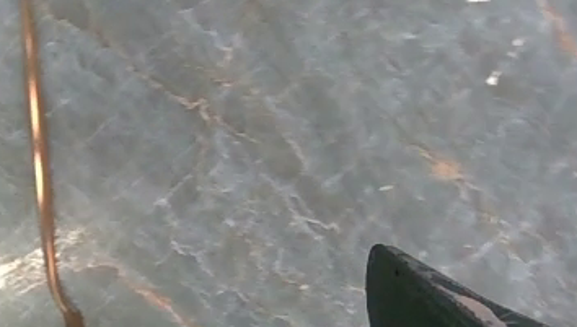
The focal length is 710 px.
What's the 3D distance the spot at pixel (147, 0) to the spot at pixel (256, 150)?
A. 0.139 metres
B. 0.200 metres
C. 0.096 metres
C

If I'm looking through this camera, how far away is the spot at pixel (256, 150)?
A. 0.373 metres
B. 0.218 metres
A

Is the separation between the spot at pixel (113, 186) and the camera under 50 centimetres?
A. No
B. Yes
B

